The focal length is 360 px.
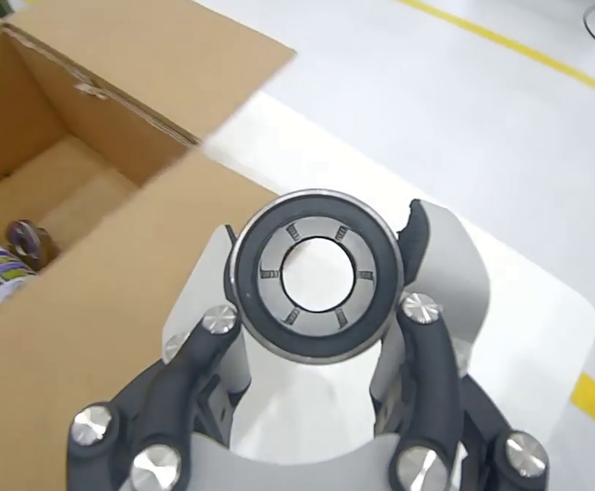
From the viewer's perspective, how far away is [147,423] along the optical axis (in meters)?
0.068

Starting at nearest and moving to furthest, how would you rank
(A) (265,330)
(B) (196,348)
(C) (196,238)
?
(B) (196,348), (A) (265,330), (C) (196,238)

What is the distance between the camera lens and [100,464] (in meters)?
0.069

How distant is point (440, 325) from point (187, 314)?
6.6 cm

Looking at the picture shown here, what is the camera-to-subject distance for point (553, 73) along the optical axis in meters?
1.680

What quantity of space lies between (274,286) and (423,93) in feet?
5.656

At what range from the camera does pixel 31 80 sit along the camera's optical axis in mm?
406

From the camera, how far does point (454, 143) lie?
1.403 m

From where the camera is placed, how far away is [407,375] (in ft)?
0.267

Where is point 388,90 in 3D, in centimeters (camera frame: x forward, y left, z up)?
(157.4, -41.3, 71.6)

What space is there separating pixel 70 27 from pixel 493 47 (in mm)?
2115

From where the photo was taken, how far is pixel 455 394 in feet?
0.236

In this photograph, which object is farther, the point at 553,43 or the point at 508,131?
the point at 553,43

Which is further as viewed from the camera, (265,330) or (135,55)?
(135,55)

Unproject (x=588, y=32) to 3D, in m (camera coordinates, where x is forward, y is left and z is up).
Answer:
(1.920, -1.775, 1.299)

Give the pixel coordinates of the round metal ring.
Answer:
(318,327)

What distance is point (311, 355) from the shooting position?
0.105 metres
